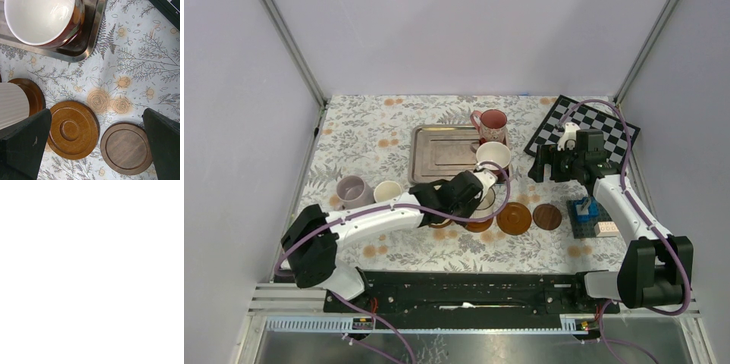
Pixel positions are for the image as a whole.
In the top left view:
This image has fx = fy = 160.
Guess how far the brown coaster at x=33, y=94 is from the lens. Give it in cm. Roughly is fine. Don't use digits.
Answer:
thirty-two centimetres
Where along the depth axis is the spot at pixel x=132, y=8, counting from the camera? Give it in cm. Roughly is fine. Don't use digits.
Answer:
twenty-five centimetres
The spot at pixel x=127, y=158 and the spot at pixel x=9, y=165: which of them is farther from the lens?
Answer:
the spot at pixel x=127, y=158
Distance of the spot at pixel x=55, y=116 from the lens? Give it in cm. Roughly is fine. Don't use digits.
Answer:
thirty-one centimetres
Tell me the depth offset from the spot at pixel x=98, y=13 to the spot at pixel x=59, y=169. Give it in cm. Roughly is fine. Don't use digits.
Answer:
five centimetres
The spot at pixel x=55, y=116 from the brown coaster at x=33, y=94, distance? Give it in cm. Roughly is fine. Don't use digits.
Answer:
six centimetres
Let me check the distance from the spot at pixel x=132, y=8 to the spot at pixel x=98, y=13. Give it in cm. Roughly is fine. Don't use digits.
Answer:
six centimetres
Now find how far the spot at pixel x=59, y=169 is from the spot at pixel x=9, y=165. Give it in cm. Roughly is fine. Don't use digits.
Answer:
twenty-seven centimetres
